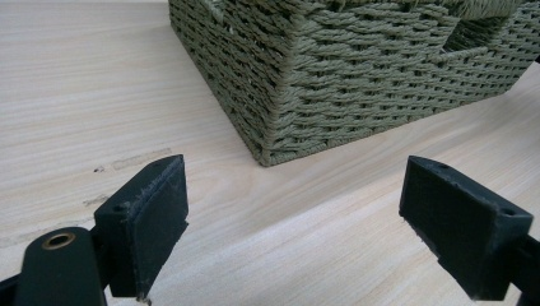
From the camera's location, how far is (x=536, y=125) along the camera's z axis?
12.72 inches

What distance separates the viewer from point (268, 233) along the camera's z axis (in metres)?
0.175

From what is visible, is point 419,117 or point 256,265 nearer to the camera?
point 256,265

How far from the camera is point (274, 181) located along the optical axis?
0.204m

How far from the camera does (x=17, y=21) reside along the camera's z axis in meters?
0.293

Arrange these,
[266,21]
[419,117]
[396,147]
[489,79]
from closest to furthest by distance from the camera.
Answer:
[266,21] → [396,147] → [419,117] → [489,79]

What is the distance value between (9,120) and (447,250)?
0.278 meters

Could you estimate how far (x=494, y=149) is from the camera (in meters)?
0.277

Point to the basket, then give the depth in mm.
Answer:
(331,70), 175 mm

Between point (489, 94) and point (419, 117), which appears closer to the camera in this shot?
point (419, 117)

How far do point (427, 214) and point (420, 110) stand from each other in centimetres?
22.2

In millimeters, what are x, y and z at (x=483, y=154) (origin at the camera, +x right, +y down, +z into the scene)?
(208, 2, 268)

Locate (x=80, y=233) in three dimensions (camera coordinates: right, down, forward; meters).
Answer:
(-0.044, 0.019, 0.063)

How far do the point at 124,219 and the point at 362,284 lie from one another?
14.7 cm

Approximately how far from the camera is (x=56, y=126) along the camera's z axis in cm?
20.5

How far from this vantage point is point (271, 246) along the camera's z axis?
0.170 metres

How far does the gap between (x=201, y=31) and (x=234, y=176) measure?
14.3 centimetres

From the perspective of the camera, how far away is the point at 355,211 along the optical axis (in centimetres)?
19.8
